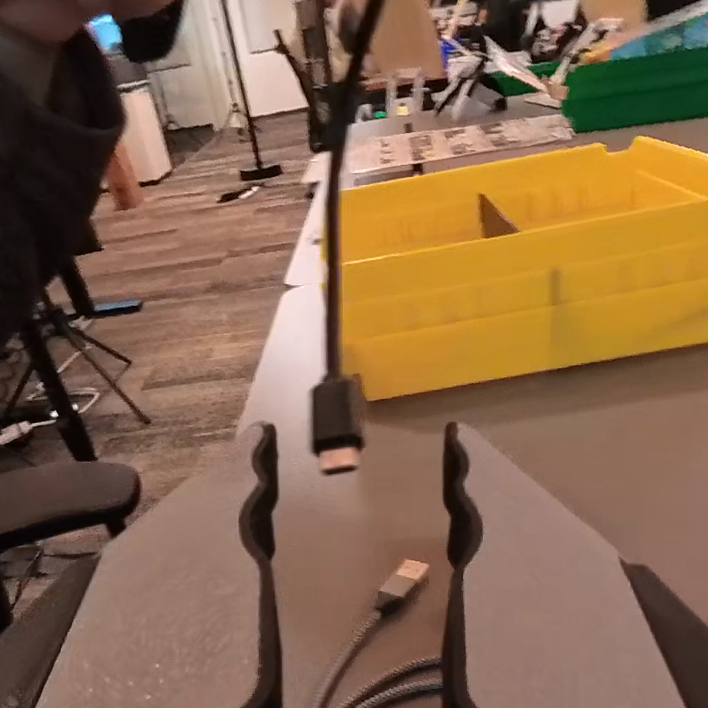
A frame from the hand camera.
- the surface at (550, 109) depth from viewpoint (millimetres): 1520
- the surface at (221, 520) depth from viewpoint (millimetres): 98
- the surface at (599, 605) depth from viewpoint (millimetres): 80
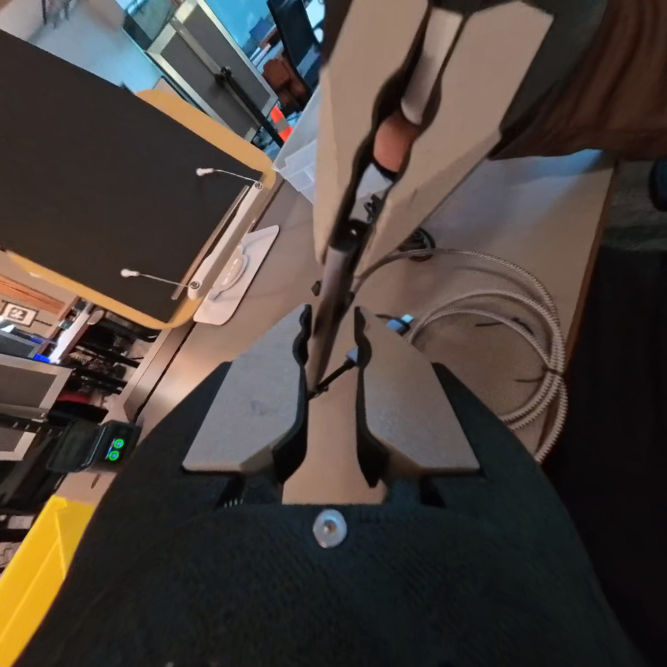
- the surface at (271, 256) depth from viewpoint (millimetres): 507
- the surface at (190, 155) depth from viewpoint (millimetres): 434
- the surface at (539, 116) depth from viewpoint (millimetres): 181
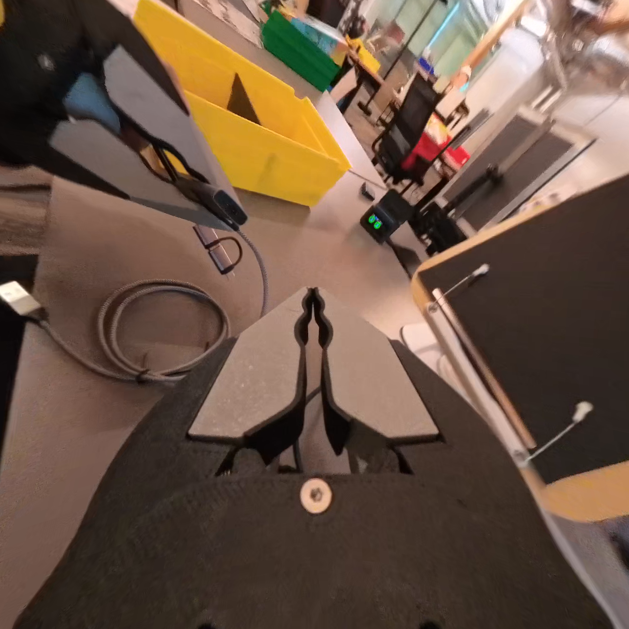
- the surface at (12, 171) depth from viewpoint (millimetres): 986
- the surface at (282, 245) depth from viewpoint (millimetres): 404
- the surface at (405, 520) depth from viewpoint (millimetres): 47
